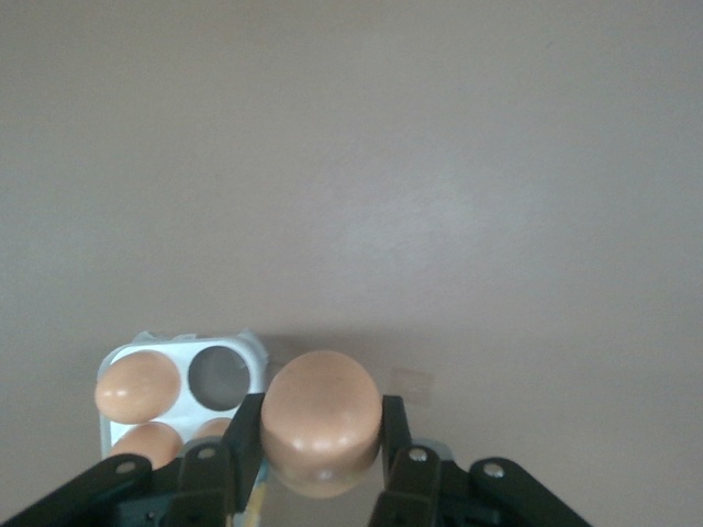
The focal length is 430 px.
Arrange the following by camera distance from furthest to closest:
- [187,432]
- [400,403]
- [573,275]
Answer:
[573,275]
[187,432]
[400,403]

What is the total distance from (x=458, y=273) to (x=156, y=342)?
208 mm

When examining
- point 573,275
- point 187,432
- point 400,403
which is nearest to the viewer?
point 400,403

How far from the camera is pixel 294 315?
30.1cm

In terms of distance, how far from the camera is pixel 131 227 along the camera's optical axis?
30.5 cm

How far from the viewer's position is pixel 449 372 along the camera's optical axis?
11.69 inches

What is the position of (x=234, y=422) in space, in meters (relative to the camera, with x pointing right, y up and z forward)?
(-0.039, -0.051, 0.136)

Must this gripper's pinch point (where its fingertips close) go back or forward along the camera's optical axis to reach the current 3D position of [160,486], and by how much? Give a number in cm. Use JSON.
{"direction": "back", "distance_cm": 5.4}

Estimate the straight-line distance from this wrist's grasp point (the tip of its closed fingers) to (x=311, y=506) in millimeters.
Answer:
170

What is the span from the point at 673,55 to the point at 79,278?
45.5 cm

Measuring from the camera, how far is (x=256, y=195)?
30.4cm

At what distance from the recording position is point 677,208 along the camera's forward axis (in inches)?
11.69

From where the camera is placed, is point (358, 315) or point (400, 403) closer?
point (400, 403)

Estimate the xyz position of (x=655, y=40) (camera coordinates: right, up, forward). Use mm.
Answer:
(215, 161, 301)

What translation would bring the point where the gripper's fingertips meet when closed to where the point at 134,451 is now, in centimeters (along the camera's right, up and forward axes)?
(-11.3, -4.5, 7.3)

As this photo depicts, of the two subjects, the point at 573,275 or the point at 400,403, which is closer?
the point at 400,403

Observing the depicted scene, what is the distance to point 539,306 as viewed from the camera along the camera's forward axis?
29.7 centimetres

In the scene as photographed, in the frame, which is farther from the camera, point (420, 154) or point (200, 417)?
point (420, 154)

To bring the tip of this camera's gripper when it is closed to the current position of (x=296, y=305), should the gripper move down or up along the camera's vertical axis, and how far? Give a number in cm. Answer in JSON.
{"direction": "up", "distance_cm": 3.1}

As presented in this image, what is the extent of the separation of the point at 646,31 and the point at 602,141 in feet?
0.28

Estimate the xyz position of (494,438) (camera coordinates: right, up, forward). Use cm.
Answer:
(9.8, -12.1, 29.4)

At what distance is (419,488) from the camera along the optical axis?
0.335ft

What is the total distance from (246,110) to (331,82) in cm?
6.4

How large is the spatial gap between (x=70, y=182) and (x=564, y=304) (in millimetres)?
365

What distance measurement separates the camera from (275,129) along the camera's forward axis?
305 mm

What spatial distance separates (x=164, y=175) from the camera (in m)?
0.31

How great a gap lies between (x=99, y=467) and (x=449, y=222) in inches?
9.76
